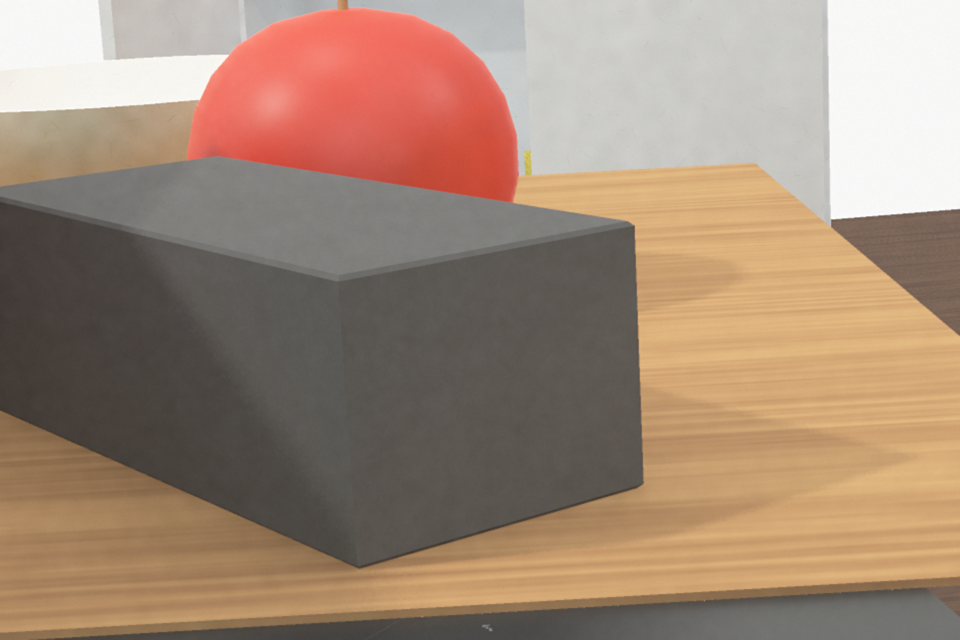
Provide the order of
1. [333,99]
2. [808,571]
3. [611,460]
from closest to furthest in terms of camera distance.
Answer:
[808,571]
[611,460]
[333,99]

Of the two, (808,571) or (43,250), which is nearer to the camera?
(808,571)

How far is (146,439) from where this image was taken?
0.36m

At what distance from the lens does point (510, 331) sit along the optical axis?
0.32 meters

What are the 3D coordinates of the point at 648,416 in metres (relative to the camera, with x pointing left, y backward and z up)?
(-0.033, -0.385, -0.019)

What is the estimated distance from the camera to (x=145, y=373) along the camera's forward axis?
0.35 meters

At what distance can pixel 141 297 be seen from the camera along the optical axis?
35.1 centimetres

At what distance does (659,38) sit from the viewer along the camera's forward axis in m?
2.21

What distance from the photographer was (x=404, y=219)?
13.53 inches

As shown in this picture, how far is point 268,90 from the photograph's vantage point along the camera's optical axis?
0.45m

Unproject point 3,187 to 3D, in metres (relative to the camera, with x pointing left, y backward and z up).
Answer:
(0.098, -0.409, 0.027)

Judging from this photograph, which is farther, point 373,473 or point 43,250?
point 43,250

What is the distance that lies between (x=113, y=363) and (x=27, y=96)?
38.2 cm

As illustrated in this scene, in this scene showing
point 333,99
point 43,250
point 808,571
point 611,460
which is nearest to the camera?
point 808,571

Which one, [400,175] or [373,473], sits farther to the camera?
[400,175]

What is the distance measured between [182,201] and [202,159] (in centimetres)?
6.0

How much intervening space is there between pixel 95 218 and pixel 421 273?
3.33 inches

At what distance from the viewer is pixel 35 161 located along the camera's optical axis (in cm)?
58.5

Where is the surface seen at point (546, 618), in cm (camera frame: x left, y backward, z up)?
(-1.0, -28.7, -4.3)

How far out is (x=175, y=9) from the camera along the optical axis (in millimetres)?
2113

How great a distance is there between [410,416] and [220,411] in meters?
0.04

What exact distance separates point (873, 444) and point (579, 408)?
0.06m

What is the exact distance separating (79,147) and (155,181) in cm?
18.4
